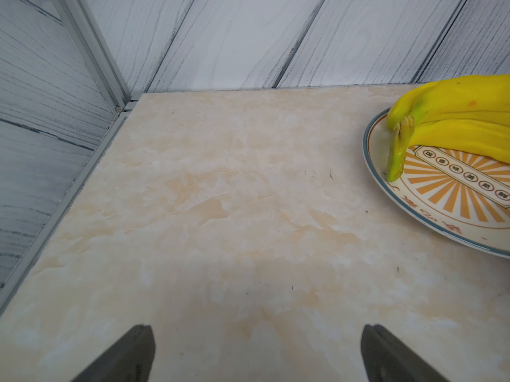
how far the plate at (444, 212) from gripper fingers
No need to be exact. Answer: roughly 21 cm
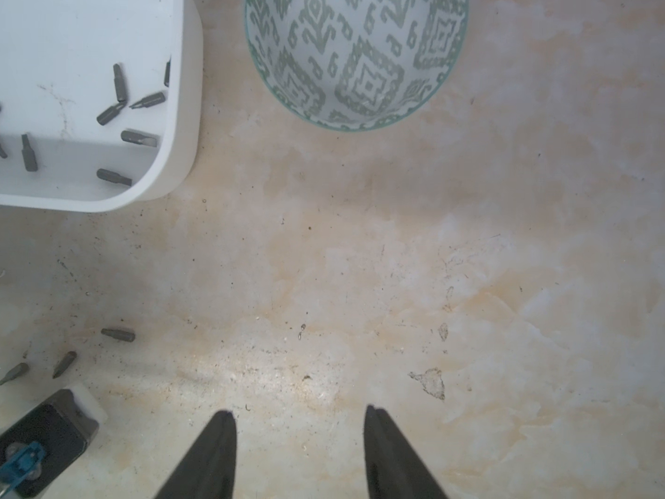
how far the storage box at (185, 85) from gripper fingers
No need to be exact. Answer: roughly 17 cm
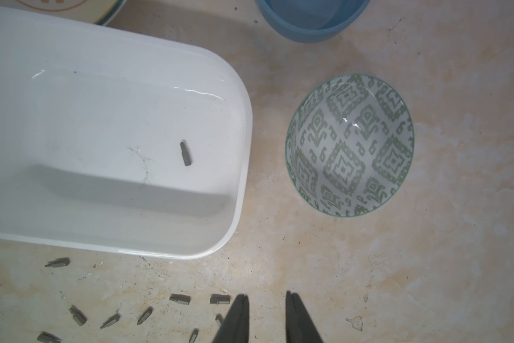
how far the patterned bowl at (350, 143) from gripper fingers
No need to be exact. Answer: roughly 18 cm
